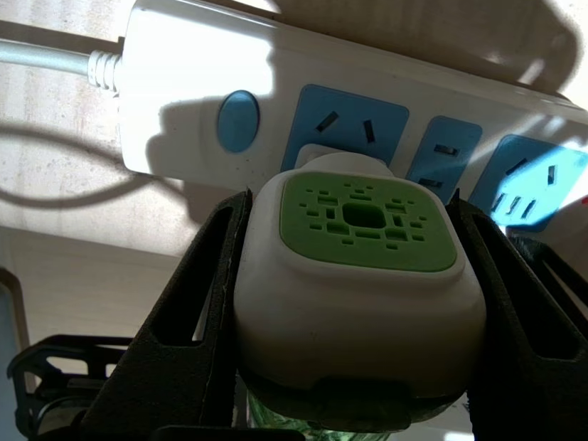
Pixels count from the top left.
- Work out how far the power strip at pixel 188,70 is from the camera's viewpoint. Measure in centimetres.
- about 13.5 cm
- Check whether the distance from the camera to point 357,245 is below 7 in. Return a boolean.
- true
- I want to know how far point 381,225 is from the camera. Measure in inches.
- about 3.6 in
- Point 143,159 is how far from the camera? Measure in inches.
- about 6.0 in
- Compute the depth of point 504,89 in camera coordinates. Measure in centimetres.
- about 14.4 cm
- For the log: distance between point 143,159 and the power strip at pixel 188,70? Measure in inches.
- about 1.4 in
